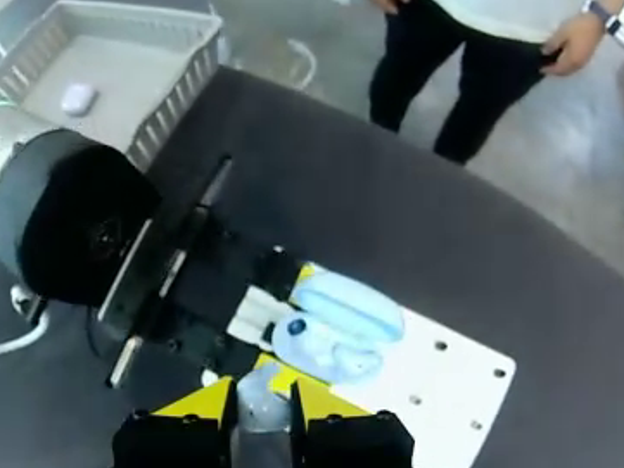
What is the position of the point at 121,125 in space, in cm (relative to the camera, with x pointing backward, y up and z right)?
(-41.4, 14.5, -24.2)

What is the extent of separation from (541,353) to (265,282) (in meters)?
0.358

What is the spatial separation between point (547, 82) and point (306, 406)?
6.208ft

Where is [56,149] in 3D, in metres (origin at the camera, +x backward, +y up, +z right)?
(-0.107, 0.032, -0.091)

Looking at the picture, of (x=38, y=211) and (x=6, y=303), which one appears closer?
(x=38, y=211)

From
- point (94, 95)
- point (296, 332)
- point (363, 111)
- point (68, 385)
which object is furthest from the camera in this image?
point (363, 111)

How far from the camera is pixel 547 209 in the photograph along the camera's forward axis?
117.3 centimetres

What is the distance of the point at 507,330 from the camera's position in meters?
0.355

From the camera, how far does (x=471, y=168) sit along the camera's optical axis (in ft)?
3.950

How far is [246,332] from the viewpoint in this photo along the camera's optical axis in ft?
1.122

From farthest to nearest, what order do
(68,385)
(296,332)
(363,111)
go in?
(363,111) → (68,385) → (296,332)

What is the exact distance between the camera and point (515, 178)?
120.4cm

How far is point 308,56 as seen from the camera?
1.373 metres

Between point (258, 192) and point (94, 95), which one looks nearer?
point (258, 192)

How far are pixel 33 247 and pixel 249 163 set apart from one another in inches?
12.27

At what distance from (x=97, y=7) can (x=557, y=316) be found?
0.741 m

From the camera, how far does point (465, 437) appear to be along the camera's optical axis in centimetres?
31.4

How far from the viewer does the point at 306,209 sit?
38.5 centimetres

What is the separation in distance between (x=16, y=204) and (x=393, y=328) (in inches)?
5.80

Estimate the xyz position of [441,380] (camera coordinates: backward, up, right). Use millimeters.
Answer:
(-332, -146, 133)

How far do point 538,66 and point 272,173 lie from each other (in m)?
0.512

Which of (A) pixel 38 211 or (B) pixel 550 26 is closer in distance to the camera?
(A) pixel 38 211

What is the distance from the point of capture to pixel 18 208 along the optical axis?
0.094 meters
